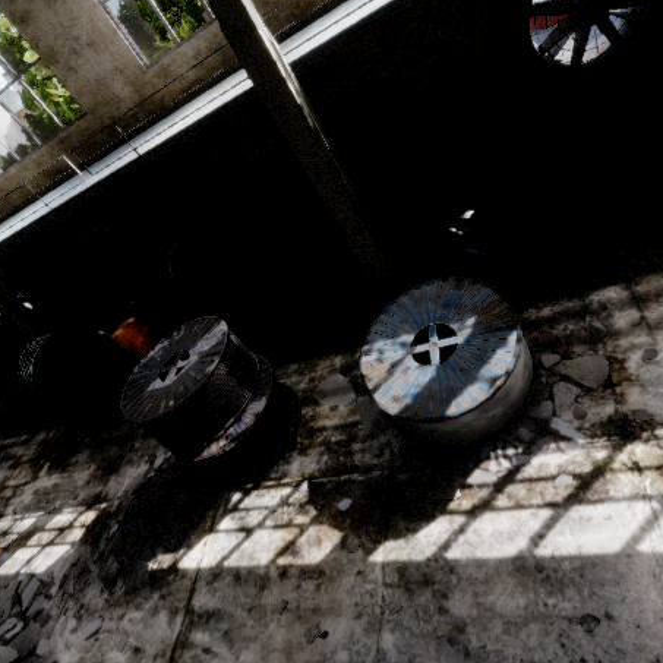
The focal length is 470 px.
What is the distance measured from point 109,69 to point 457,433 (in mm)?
10269

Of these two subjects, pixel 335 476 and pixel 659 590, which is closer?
pixel 659 590

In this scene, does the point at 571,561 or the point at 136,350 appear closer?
the point at 571,561

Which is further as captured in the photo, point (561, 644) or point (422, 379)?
point (422, 379)

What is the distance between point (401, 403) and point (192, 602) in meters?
4.00

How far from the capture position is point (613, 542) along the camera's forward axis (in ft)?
14.7

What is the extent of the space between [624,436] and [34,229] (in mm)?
11605

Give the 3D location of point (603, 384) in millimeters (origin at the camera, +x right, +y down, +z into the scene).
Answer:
(3222, 633, 5596)

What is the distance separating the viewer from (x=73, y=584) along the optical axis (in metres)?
7.70

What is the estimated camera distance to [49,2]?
9268 millimetres

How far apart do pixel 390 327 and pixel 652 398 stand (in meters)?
3.10

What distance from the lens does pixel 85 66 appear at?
10.1 meters

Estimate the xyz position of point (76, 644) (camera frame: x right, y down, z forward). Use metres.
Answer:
(-3.77, 4.64, 6.81)

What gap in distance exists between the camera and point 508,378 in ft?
17.1

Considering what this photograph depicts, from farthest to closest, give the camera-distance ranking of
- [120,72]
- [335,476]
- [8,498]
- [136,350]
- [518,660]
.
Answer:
[8,498]
[120,72]
[136,350]
[335,476]
[518,660]

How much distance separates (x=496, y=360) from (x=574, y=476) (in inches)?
57.1

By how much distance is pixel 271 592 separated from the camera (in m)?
5.85

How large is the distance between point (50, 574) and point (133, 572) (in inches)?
88.1

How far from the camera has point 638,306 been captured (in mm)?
6082

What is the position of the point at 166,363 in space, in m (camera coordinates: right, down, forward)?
(-2.71, 0.54, 7.62)

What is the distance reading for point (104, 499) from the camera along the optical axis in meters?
8.90

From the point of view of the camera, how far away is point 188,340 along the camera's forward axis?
7720mm

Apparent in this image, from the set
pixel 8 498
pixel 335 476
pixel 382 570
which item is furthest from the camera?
pixel 8 498
